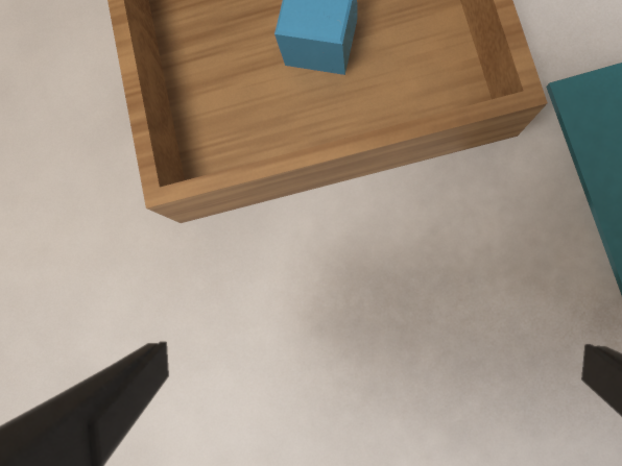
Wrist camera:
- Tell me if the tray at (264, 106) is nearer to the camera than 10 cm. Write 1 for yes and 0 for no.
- 0
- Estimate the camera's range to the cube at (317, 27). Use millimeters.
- Approx. 198 mm
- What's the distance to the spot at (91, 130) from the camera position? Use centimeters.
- Approx. 23.9 cm
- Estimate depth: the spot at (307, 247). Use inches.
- Approx. 8.6 in
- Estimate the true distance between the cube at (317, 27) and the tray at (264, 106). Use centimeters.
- Approx. 4.6 cm
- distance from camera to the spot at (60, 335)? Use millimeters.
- Approx. 225 mm
